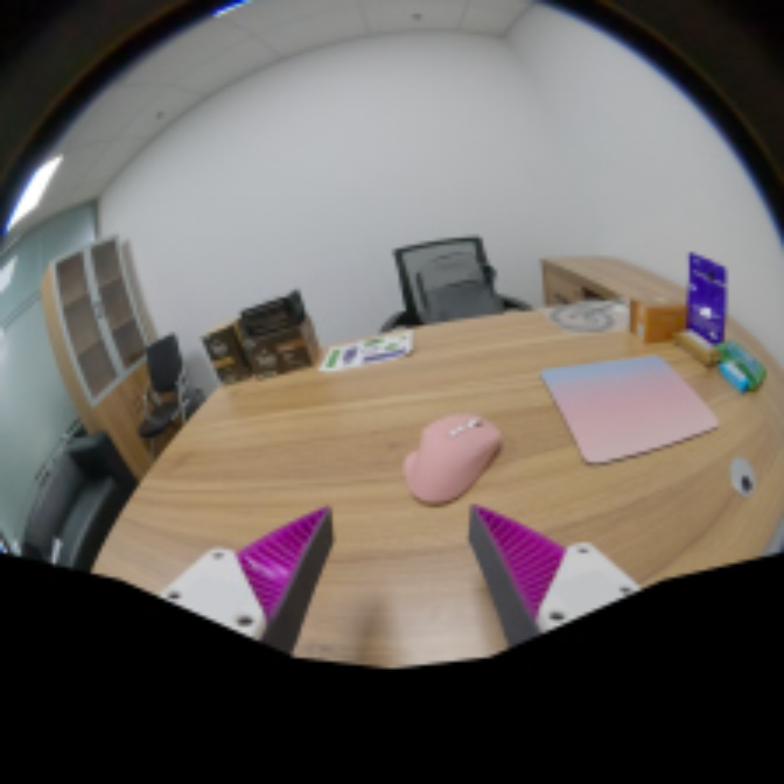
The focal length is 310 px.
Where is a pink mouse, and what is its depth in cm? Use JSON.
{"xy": [453, 453], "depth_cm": 29.3}
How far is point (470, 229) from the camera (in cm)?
157.2
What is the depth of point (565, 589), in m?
0.07
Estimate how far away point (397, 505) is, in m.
0.29
